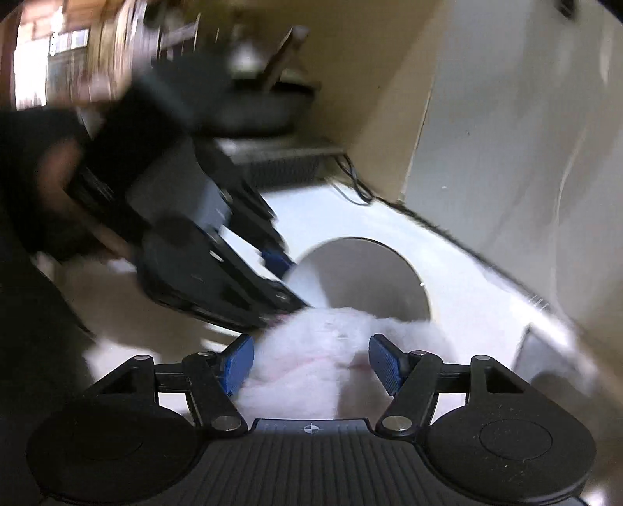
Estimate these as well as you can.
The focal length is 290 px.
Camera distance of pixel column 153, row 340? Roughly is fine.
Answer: 9 inches, roughly.
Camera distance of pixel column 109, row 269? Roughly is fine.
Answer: 11 inches, roughly.
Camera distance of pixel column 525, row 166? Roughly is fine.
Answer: 13 inches, roughly.
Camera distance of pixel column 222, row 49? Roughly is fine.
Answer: 12 inches, roughly.
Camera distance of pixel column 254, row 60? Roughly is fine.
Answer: 12 inches, roughly.
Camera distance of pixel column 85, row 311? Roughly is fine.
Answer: 9 inches, roughly.
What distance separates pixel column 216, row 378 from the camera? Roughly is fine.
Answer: Around 3 inches.
